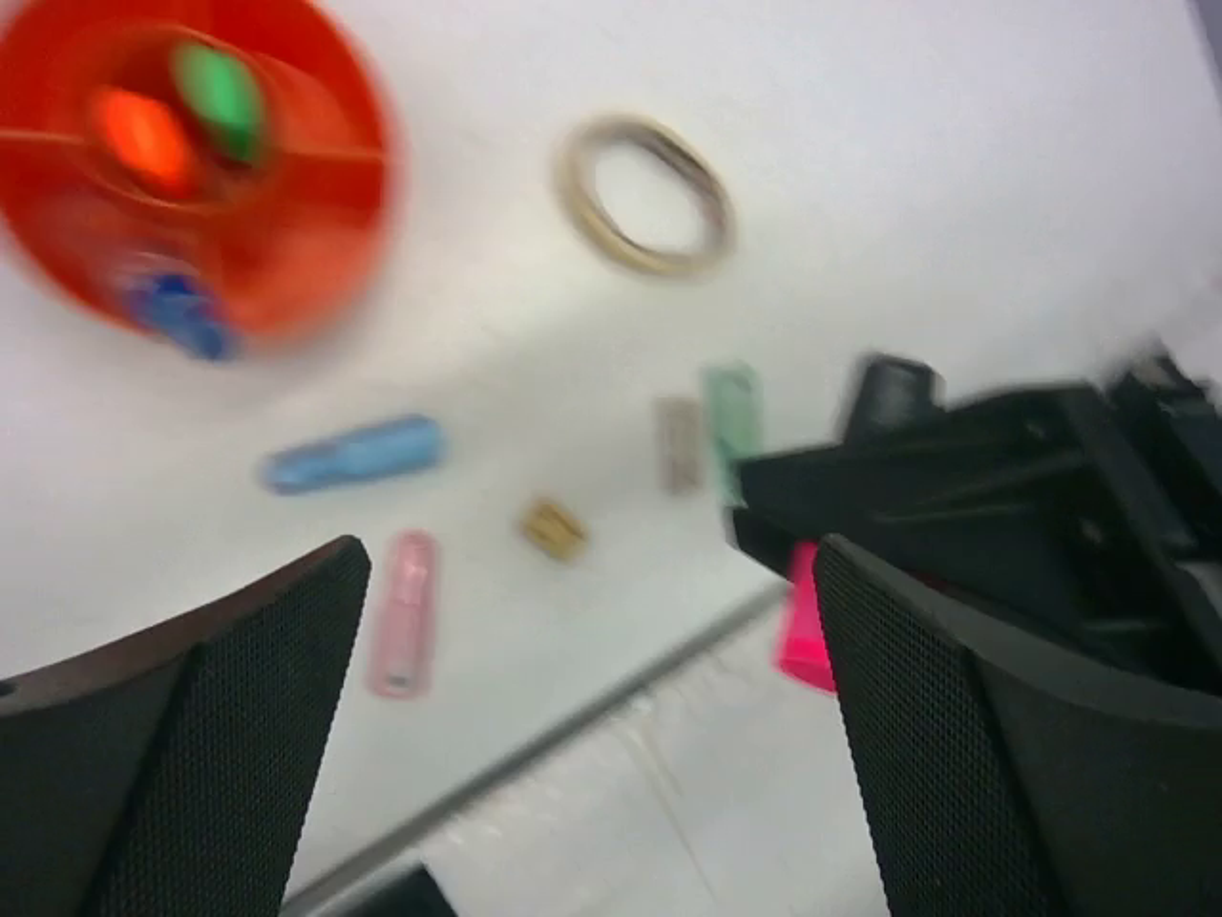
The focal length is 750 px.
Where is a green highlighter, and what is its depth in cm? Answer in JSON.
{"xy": [218, 86], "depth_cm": 29.6}
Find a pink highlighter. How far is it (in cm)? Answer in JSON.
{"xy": [804, 660], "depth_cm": 17.9}
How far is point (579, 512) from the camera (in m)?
0.42
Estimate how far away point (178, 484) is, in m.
0.37
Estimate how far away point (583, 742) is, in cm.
42.1
